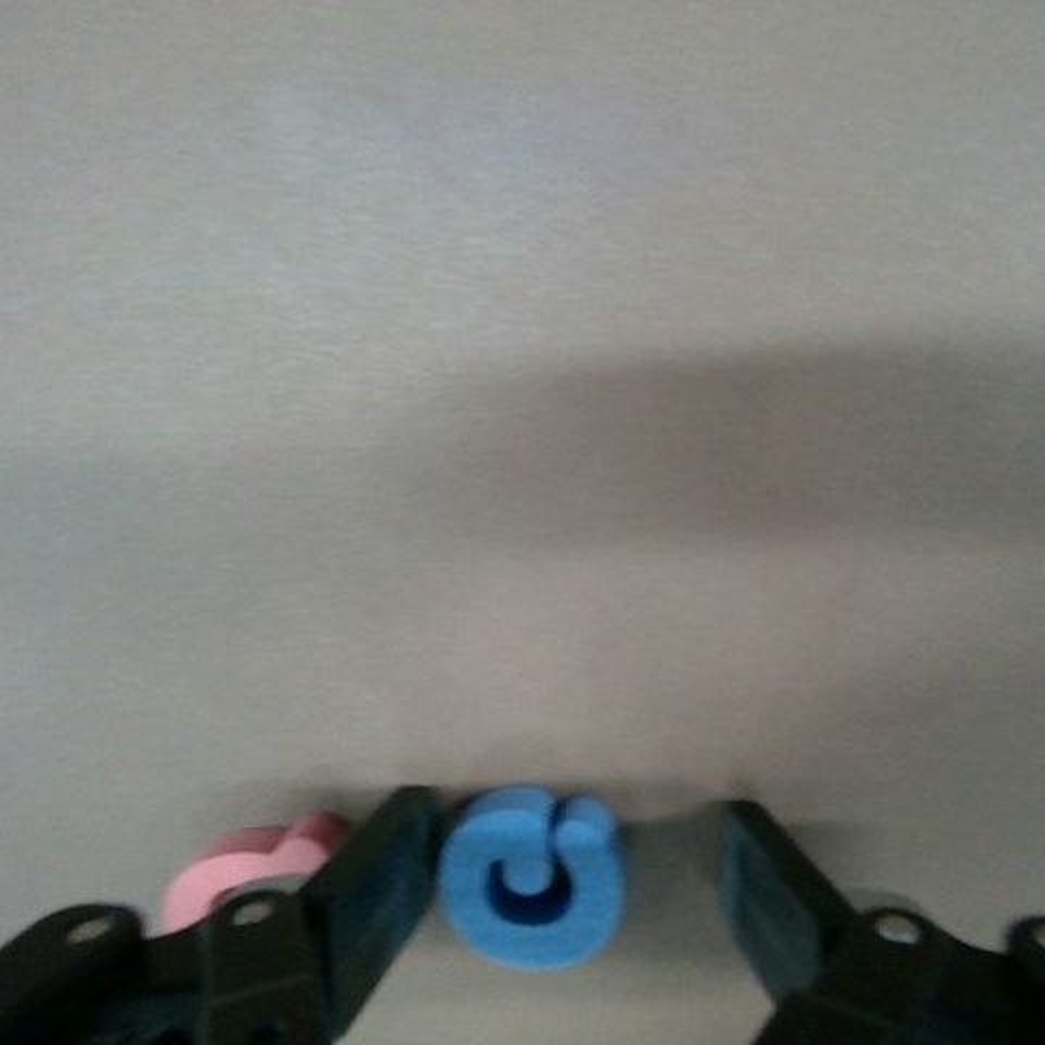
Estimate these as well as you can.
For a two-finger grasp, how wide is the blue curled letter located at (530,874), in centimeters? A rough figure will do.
roughly 3 cm
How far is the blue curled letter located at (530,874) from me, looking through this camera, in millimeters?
roughly 140 mm
